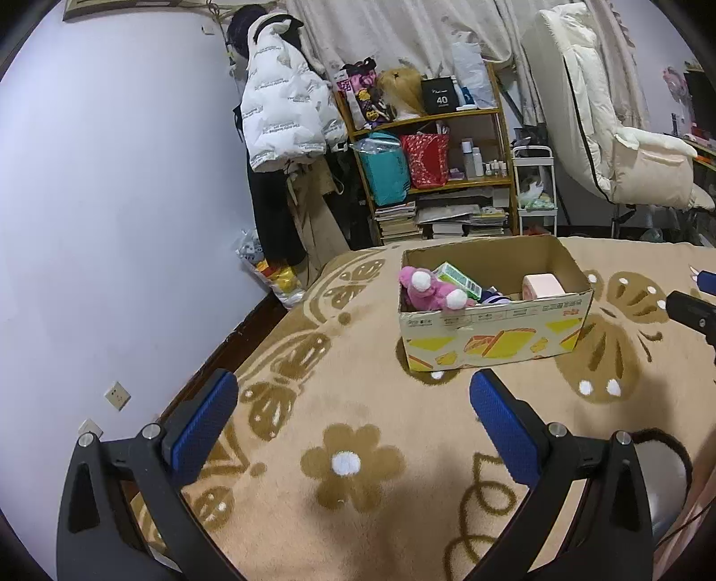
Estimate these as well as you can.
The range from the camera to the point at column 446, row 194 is 118 centimetres.
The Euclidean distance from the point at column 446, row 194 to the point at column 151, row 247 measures 130 centimetres.
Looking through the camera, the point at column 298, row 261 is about 127 centimetres away.
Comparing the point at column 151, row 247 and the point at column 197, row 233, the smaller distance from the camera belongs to the point at column 151, row 247.
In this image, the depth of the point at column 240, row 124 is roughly 96 centimetres.
